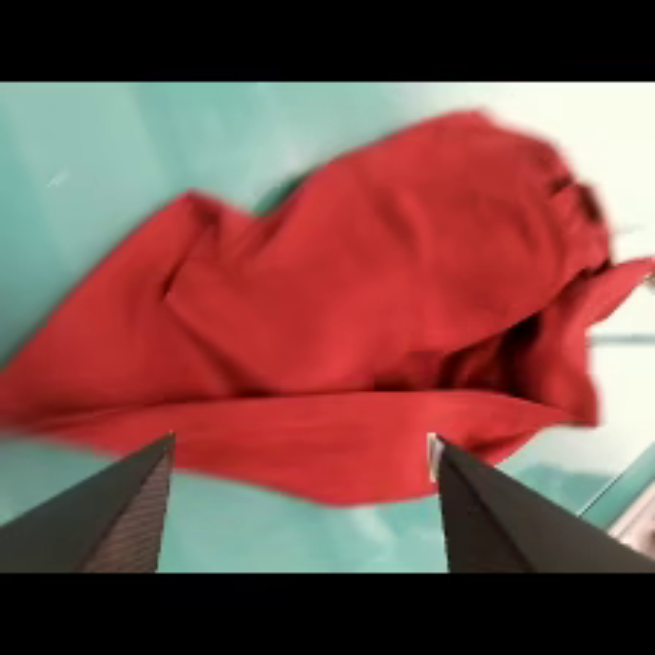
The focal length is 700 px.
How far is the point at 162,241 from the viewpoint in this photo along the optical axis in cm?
33.8

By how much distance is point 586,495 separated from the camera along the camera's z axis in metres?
0.533

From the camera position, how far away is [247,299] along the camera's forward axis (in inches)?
13.87

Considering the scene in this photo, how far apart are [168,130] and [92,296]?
99 mm

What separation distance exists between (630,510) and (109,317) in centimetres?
45.0

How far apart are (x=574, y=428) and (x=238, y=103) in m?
0.341

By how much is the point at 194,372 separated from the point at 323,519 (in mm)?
123

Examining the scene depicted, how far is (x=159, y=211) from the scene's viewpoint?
34.3 cm

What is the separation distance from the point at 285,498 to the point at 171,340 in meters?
0.113

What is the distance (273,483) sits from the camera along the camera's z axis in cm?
37.6

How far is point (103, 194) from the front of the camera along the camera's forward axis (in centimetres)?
33.7

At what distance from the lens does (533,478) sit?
49.8 cm

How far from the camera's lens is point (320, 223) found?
0.380 metres

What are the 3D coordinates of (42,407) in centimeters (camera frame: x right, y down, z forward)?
(-11.5, 3.0, 30.6)

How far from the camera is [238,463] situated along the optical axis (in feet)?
1.183

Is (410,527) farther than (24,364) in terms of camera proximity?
Yes

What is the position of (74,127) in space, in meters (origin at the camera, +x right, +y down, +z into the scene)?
(-0.109, -0.100, 0.332)

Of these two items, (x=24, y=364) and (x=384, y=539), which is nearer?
(x=24, y=364)

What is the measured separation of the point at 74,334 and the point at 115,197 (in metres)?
0.073

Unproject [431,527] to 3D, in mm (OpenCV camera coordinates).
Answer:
(79, 118, 439)
